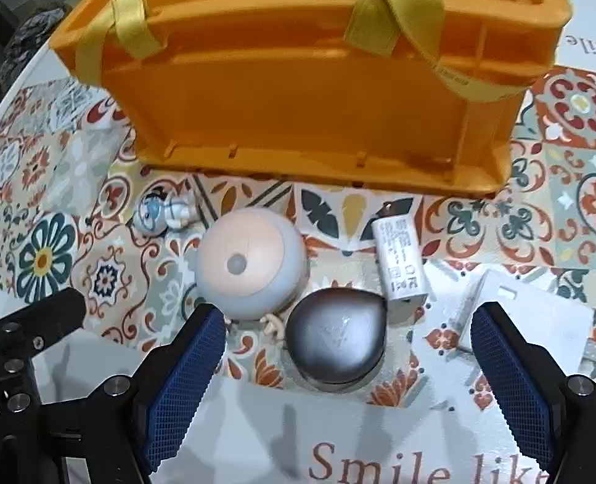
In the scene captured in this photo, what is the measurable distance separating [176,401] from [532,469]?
20.2cm

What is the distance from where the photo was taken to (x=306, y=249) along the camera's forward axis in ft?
0.813

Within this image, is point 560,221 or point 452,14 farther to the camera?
point 560,221

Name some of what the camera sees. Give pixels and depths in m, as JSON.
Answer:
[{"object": "dark grey egg-shaped case", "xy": [336, 339], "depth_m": 0.194}, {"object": "flat white plate", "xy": [534, 321], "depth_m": 0.181}, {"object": "round pink-topped dome", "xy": [250, 262], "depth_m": 0.216}, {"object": "orange crate", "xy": [318, 93], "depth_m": 0.192}, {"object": "white adapter block", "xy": [401, 259], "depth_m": 0.194}]

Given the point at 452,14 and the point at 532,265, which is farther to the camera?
the point at 532,265

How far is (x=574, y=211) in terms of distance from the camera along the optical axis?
21.2 centimetres

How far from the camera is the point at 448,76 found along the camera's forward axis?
131 mm

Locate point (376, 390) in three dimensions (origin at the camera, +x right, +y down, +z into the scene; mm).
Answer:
(43, 86, 204)

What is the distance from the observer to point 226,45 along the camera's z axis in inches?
6.50

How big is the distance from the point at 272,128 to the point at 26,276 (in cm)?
27.8

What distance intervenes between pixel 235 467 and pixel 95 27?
0.264m

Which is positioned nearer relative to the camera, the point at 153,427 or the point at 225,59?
the point at 153,427

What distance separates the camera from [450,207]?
0.236 metres

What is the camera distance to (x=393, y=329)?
0.216 meters

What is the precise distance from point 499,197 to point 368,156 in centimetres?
9.5

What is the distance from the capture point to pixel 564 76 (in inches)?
10.08

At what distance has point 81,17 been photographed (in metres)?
0.194

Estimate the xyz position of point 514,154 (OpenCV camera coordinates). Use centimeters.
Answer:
(15.6, -6.2, 23.8)
